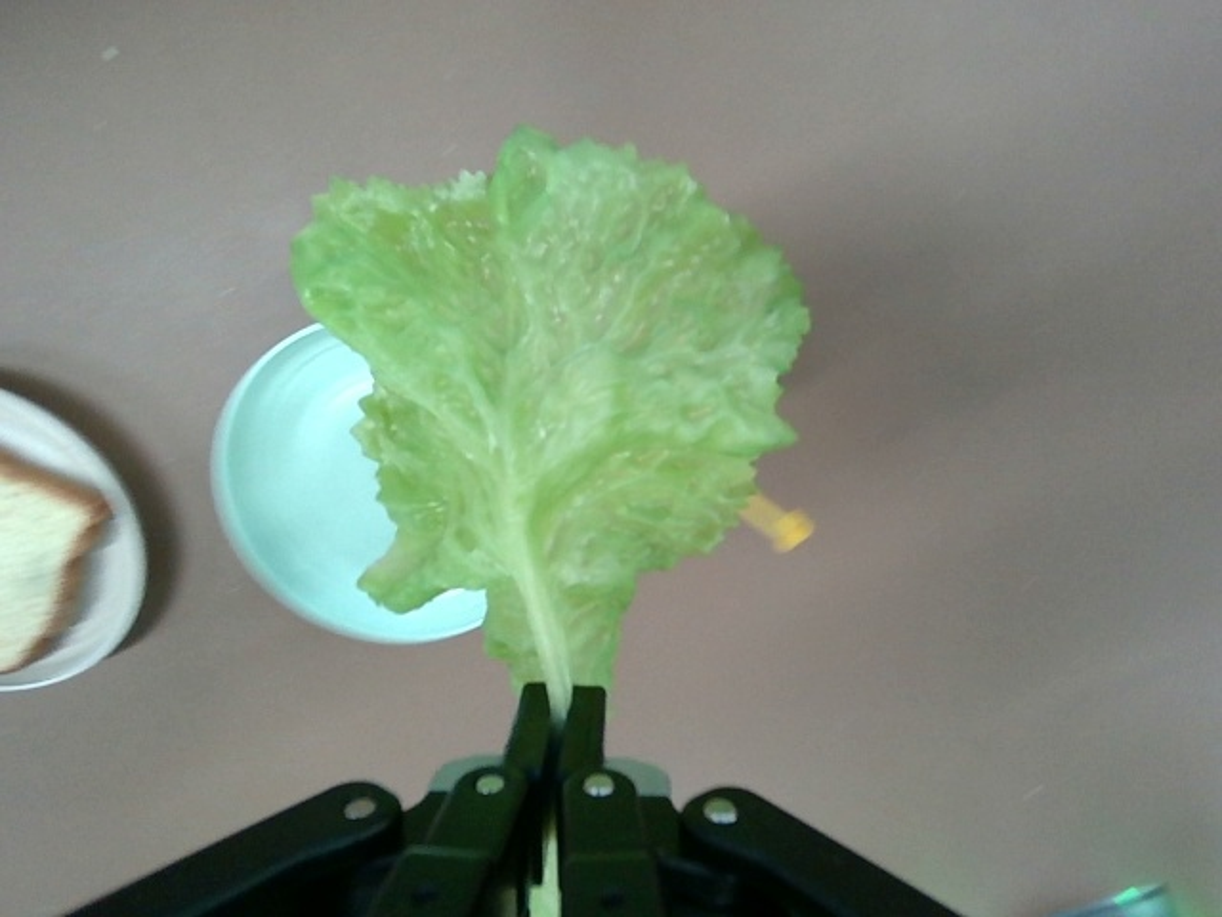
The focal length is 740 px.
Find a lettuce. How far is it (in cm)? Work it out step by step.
Position in the image: (579, 333)
Edges: (304, 228), (733, 524)
Span in pixels = √((733 - 304)² + (524 - 228)²) = 521 px
Physical span ≈ 11.2 cm
Distance from the camera = focal length · physical span / span in pixels = 740 · 11.2 / 521 = 15.9 cm
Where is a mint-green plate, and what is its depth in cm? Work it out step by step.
Position in the image: (294, 486)
Edges: (254, 367), (395, 643)
Span in pixels = √((395 - 254)² + (643 - 367)²) = 310 px
Physical span ≈ 18.3 cm
Distance from the camera = focal length · physical span / span in pixels = 740 · 18.3 / 310 = 43.7 cm
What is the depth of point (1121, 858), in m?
0.546
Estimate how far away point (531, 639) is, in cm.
15.7
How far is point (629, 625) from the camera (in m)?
0.480
